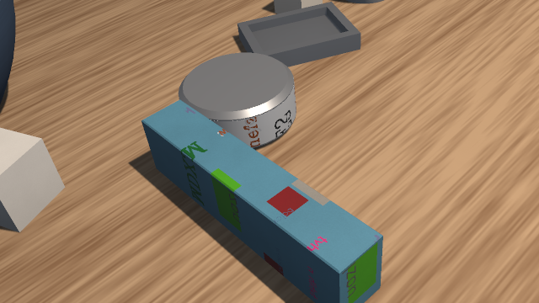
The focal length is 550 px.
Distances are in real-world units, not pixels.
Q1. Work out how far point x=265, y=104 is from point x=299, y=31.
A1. 6.0 in

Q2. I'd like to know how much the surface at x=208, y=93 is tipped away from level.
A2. 0 deg

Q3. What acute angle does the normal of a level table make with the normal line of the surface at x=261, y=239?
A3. 90 deg

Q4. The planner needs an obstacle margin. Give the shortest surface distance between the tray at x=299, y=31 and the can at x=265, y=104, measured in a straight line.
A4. 0.8 in

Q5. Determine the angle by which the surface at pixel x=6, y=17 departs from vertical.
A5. 10 deg

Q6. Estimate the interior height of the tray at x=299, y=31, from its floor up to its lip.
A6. 0.3 in

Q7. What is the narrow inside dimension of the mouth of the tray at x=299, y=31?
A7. 2.1 in

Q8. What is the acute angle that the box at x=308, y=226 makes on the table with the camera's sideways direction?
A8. 48 deg

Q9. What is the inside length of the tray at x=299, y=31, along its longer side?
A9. 3.0 in

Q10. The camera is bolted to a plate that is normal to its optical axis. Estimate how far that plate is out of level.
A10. 50 deg

